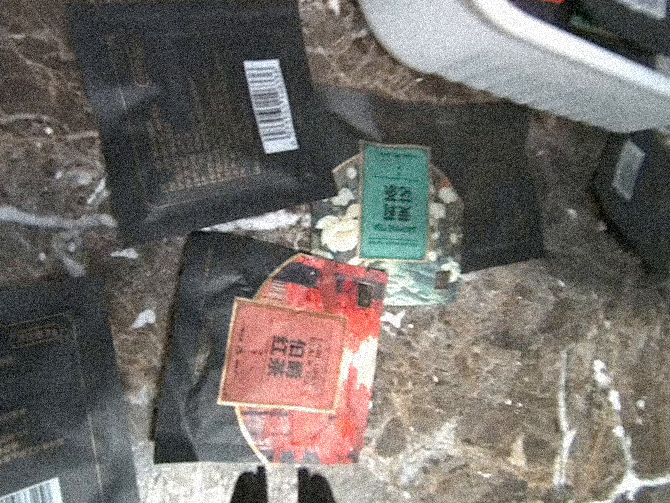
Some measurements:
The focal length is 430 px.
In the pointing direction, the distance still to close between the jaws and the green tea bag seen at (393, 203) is 5 inches.
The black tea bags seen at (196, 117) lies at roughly 6 inches from the camera.
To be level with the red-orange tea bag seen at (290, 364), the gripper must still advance 3 inches.
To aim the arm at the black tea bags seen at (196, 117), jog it 1 inch left and 2 inches up.
